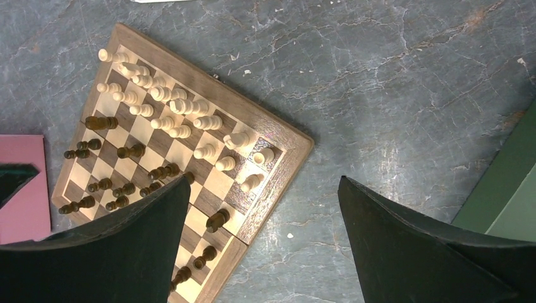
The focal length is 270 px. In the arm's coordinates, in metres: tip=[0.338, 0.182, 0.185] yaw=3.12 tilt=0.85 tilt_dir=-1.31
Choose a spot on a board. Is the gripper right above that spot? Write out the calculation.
Board: at (217, 192)
Spot straight below the gripper: (306, 158)
Offset right in the picture ≈ -0.106 m
Offset up in the picture ≈ -0.043 m
Picture right, in the arm's axes = (cos(yaw), sin(yaw)) = (cos(3.12), sin(3.12)) = (-1.000, 0.022)
Picture up, in the arm's axes = (-sin(yaw), cos(yaw)) = (-0.022, -1.000)
Move = offset right × picture right + offset up × picture up = -0.106 × (-1.000, 0.022) + (-0.043) × (-0.022, -1.000) = (0.107, 0.041) m
Goal = tip + move = (0.338, 0.182) + (0.107, 0.041) = (0.445, 0.223) m
Length of the move = √(0.107² + 0.041²) = 0.115 m
Lined up (within 0.02 m)? 0.115 ≥ 0.02, so no
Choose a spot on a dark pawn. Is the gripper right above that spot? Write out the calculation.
Dark pawn: at (218, 219)
Spot straight below the gripper: (306, 158)
Offset right in the picture ≈ -0.094 m
Offset up in the picture ≈ -0.068 m
Picture right, in the arm's axes = (cos(yaw), sin(yaw)) = (cos(3.12), sin(3.12)) = (-1.000, 0.022)
Picture up, in the arm's axes = (-sin(yaw), cos(yaw)) = (-0.022, -1.000)
Move = offset right × picture right + offset up × picture up = -0.094 × (-1.000, 0.022) + (-0.068) × (-0.022, -1.000) = (0.095, 0.066) m
Goal = tip + move = (0.338, 0.182) + (0.095, 0.066) = (0.433, 0.248) m
Length of the move = √(0.095² + 0.066²) = 0.116 m
Lined up (within 0.02 m)? 0.116 ≥ 0.02, so no
